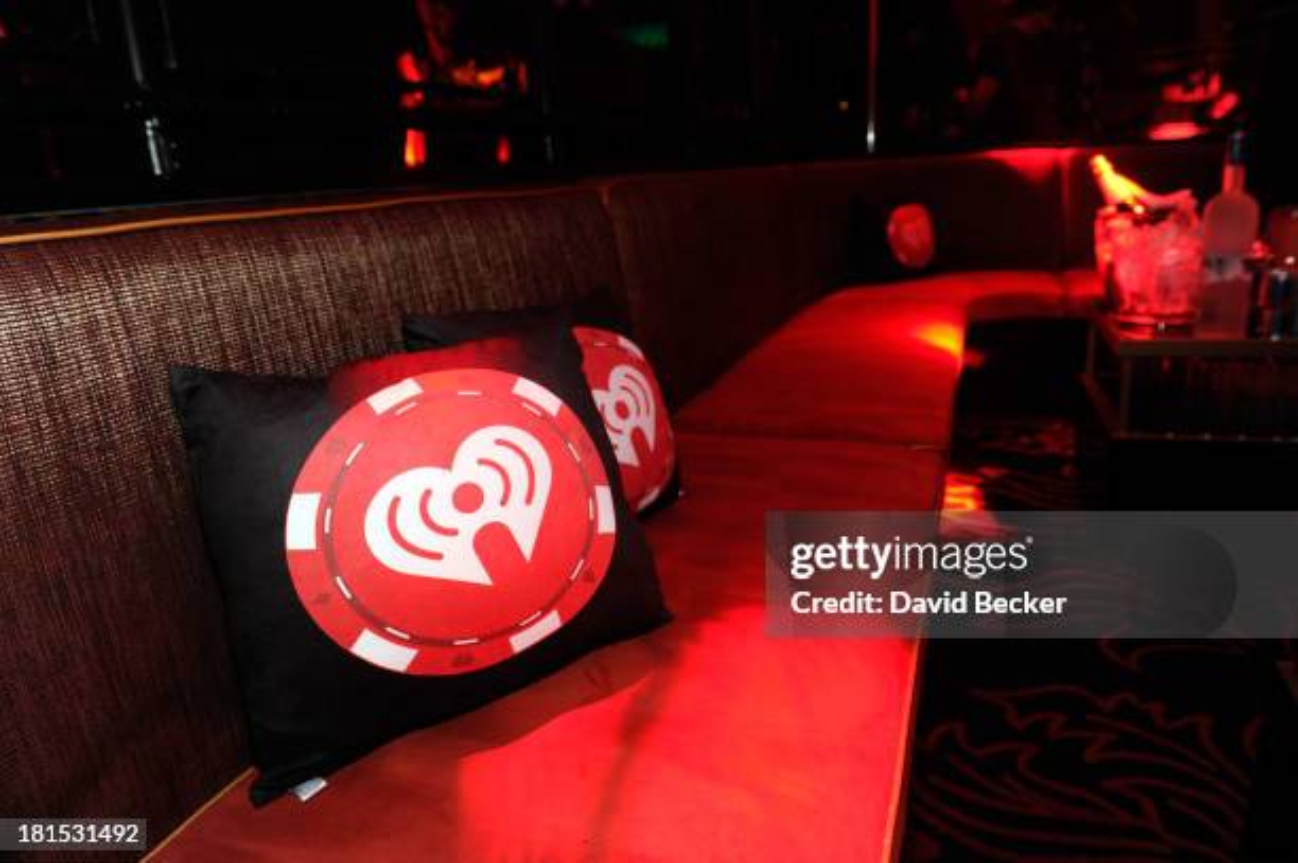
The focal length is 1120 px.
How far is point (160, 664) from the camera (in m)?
1.022
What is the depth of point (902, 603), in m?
1.284
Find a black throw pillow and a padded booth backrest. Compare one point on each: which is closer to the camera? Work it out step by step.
Black throw pillow: at (410, 539), depth ≈ 103.5 cm
Padded booth backrest: at (709, 266), depth ≈ 221.7 cm
Compare the depths: 103.5 < 221.7
Answer: black throw pillow
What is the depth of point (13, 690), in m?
0.922
